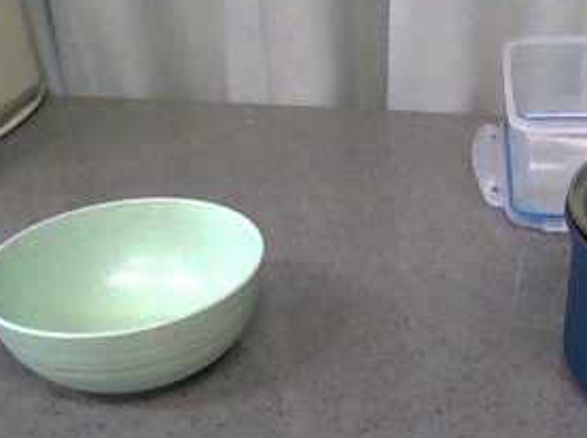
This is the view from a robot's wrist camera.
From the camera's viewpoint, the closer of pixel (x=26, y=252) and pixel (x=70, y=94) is pixel (x=26, y=252).
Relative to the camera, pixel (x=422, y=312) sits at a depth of 467 mm.
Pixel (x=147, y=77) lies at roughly 837 mm from the camera.
